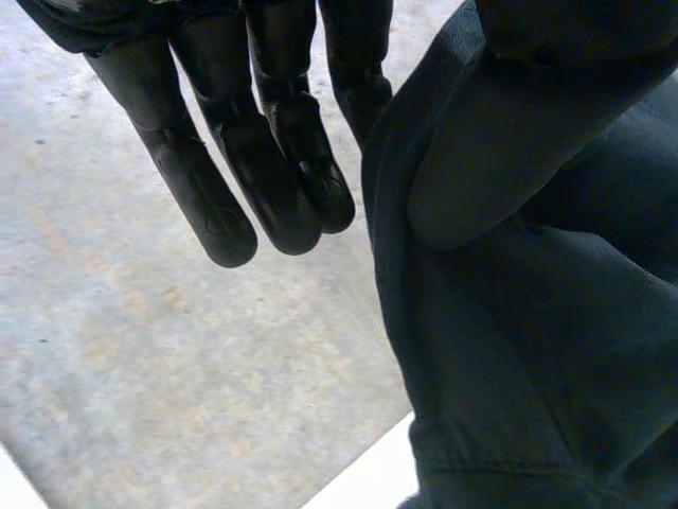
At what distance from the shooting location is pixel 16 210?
655mm

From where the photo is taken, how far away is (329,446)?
2.298 ft

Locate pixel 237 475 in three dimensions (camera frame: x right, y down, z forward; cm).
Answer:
(-16.6, 35.3, 67.1)

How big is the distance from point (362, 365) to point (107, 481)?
439 mm

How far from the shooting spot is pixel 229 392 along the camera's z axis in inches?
26.88

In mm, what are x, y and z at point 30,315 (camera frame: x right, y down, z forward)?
(-484, 90, 643)

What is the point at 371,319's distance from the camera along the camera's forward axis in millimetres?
738

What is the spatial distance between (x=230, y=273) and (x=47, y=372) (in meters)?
0.316

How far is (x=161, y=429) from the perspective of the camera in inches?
25.94

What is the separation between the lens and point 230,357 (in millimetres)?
689

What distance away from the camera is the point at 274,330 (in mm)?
707

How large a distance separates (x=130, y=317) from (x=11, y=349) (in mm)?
177

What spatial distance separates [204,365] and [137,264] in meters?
0.199

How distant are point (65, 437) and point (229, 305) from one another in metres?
0.314

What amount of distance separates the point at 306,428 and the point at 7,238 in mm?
567

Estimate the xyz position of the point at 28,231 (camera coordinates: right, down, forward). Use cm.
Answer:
(-49.6, -4.2, 65.5)

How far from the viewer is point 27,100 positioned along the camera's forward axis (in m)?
0.673

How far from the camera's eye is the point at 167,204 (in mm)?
699
